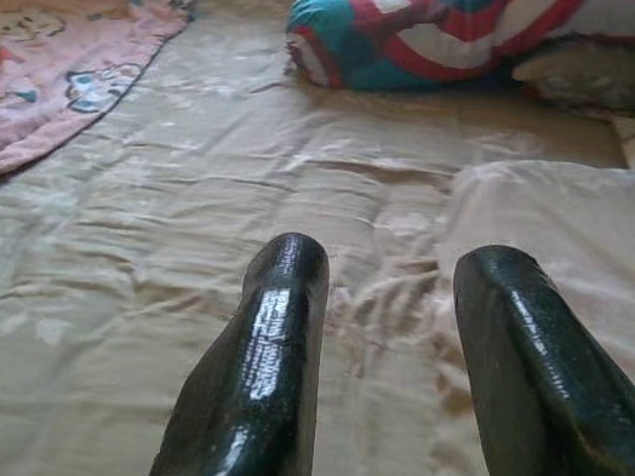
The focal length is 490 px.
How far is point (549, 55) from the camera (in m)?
0.87
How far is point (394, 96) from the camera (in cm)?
95.9
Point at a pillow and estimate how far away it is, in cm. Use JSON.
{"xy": [576, 73], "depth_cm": 87.7}
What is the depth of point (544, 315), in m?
0.07
